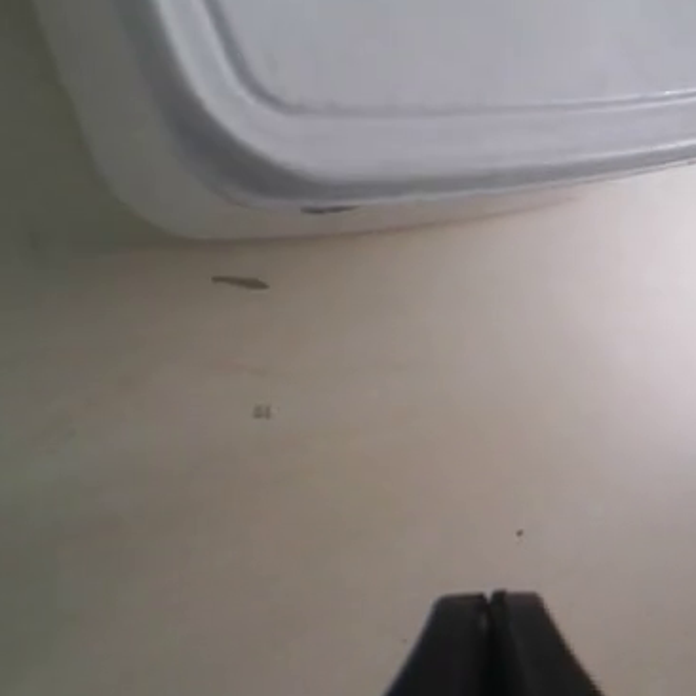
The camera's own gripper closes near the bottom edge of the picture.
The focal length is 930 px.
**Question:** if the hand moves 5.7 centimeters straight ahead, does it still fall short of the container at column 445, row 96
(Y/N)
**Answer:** Y.

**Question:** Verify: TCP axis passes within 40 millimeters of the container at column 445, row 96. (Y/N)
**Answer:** N.

